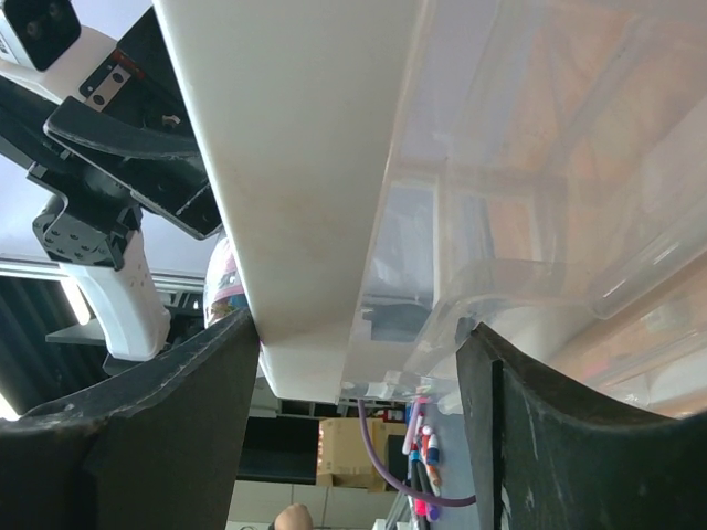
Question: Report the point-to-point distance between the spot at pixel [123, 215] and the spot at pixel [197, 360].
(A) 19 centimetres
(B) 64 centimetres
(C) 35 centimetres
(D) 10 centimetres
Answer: C

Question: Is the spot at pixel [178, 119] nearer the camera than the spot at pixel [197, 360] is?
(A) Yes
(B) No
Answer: B

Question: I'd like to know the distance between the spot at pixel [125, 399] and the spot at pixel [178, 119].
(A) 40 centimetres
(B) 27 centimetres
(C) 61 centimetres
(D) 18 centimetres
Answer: B

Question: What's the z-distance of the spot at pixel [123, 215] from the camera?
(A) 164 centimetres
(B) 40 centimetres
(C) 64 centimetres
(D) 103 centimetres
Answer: B

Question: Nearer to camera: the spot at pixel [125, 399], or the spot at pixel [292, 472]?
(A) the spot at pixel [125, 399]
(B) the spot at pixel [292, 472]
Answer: A

